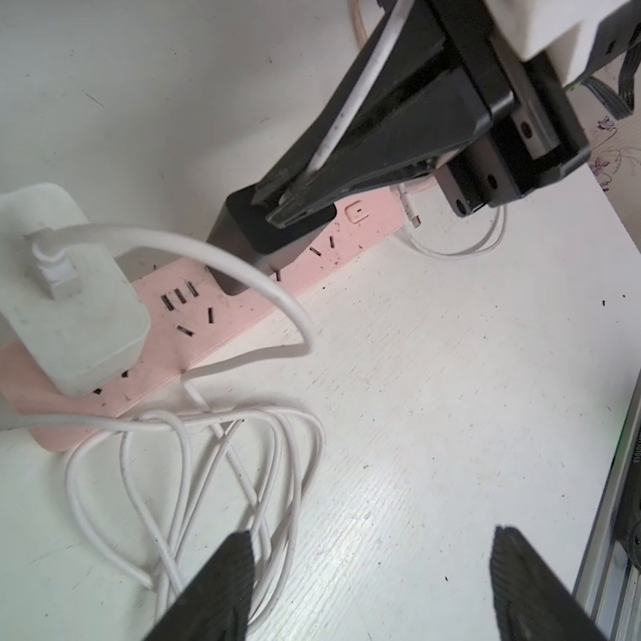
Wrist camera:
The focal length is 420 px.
To center the gripper on the pink power strip, go left or right?
left
wrist view, how much up or down to line the jaws with the white adapter? Round it.
up by 0.03 meters
Would the white adapter remain out ahead of the end effector after it moves 0.09 meters forward?
no
distance left right from fingers to the white adapter? Round it.
left by 0.09 meters
